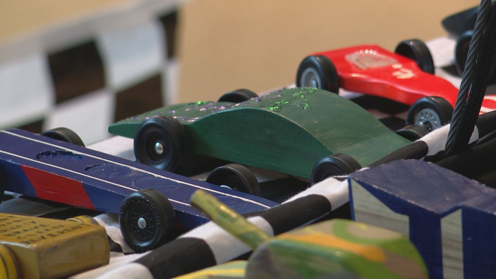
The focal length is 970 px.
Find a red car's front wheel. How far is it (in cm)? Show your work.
Pixel: (318, 74)
Opposite edges: (298, 67), (339, 81)
Span in pixels = √((339 − 298)² + (81 − 67)²) = 43 px
True span ≈ 2.7 cm
Depth = focal length × true span / span in pixels = 970 × 2.7 / 43 = 60.9 cm
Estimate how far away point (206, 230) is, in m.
0.40
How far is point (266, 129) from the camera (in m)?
0.51
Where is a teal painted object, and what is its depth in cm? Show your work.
Pixel: (277, 130)
Opposite edges: (111, 125), (408, 142)
Span in pixels = √((408 − 111)² + (142 − 125)²) = 297 px
True span ≈ 15.9 cm
Depth = focal length × true span / span in pixels = 970 × 15.9 / 297 = 51.9 cm
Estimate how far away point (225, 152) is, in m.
0.53
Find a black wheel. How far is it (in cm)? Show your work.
Pixel: (146, 219)
Opposite edges: (142, 251), (150, 189)
Span in pixels = √((150 − 142)² + (251 − 189)²) = 63 px
True span ≈ 2.9 cm
Depth = focal length × true span / span in pixels = 970 × 2.9 / 63 = 44.7 cm
